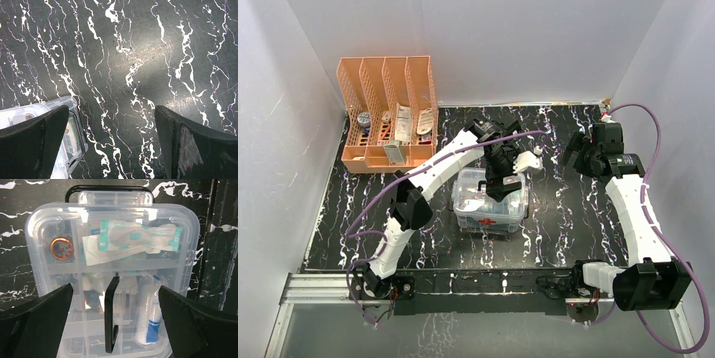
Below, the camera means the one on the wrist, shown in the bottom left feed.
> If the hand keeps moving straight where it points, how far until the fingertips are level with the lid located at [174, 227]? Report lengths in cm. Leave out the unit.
4.9
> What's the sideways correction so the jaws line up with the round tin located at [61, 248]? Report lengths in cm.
left by 5.5
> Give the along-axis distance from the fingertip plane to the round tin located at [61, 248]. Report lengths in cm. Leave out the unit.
3.1
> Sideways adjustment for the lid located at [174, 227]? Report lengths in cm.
right by 6.3
